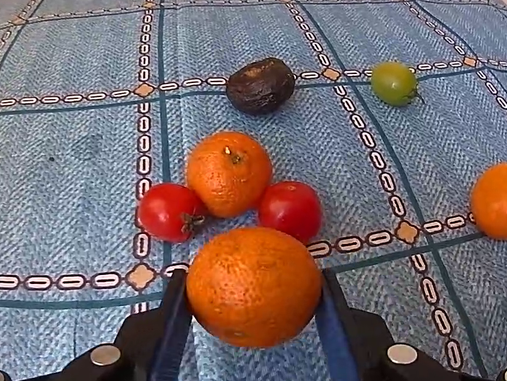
1. Which side should I shove the blue patterned cloth at column 24, row 113 from, right or left, so it slides out of the frame across the closer side edge?
right
2. Scanning sideways across the image, starting from which edge, left or right, would the blue patterned cloth at column 24, row 113 turn up later?
right
